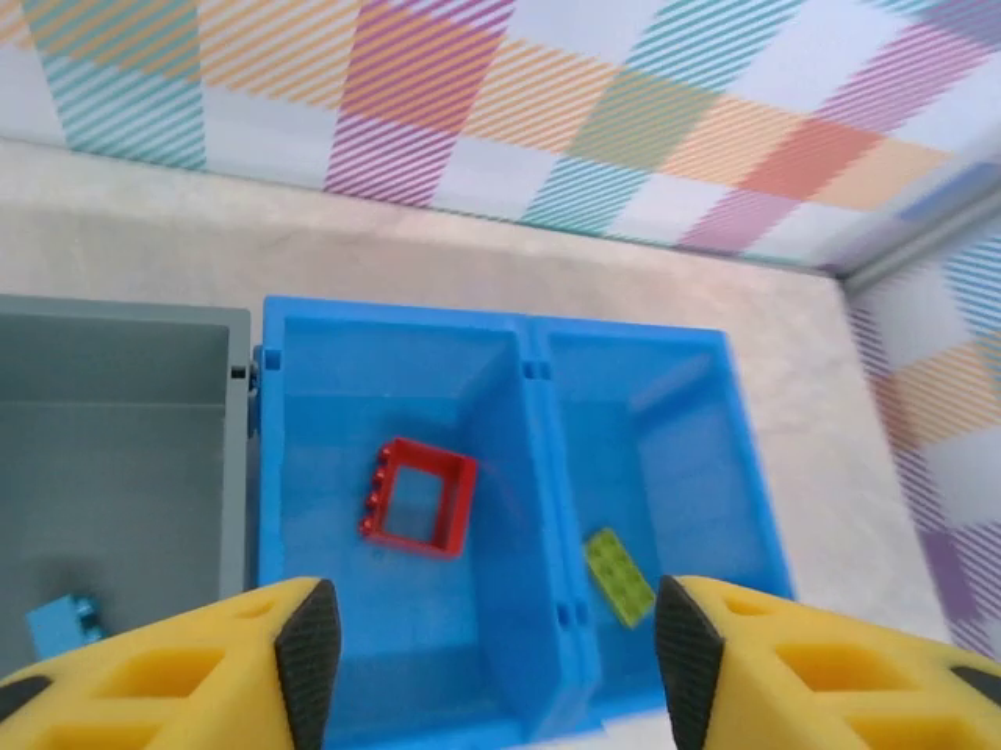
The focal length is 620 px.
The span of the red block near (457, 469) from edge to edge is 6 cm.
